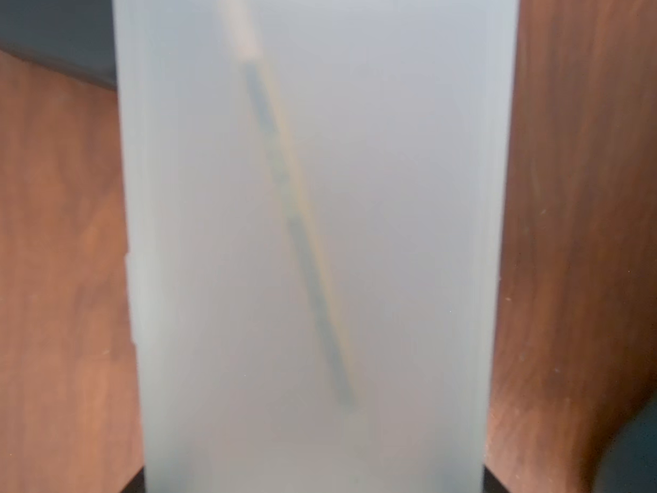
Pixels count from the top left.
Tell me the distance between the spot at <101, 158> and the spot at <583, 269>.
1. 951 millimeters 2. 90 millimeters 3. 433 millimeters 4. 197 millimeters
4.
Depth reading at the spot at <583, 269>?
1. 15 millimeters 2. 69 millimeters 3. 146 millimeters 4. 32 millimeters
3.
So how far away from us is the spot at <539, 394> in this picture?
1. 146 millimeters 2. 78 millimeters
1.
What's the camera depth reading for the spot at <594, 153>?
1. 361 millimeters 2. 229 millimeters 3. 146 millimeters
3.
